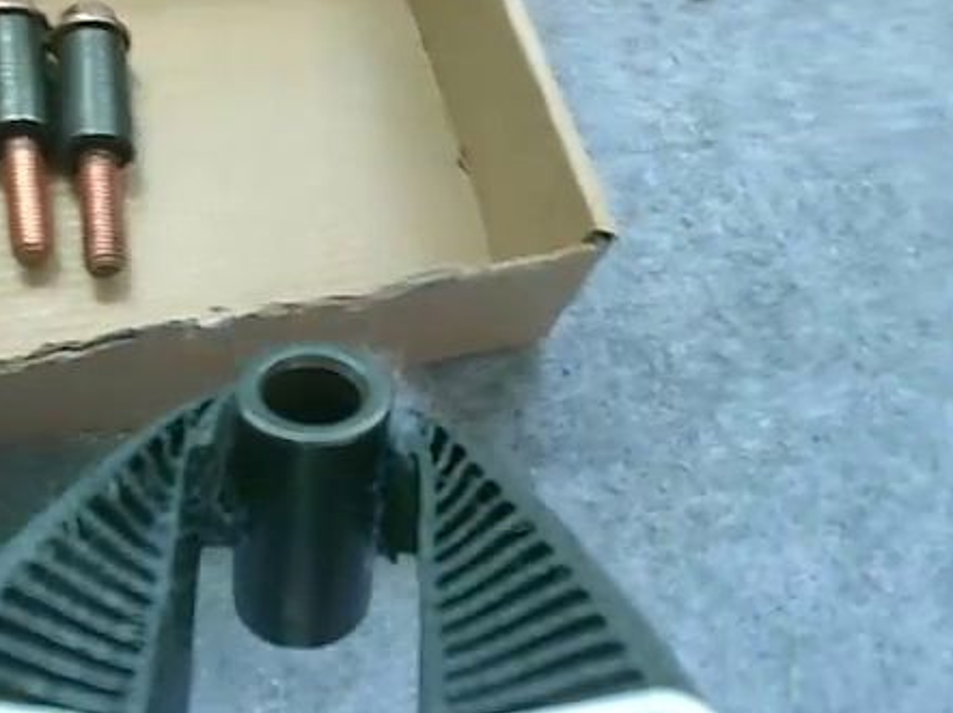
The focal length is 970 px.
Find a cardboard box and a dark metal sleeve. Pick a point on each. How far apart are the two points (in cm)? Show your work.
Cardboard box: pixel (365, 171), depth ~ 25.3 cm
Dark metal sleeve: pixel (311, 408), depth ~ 12.2 cm
Gap across the image ~ 4.0 cm
Depth gap = 25.3 - 12.2 = 13.1 cm
Straight-line distance = sqrt(gap across the image**2 + depth gap**2) = sqrt(4.0**2 + 13.1**2) = 13.7 cm
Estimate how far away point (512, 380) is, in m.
0.229
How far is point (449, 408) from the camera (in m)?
0.224
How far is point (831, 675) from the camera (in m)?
0.204
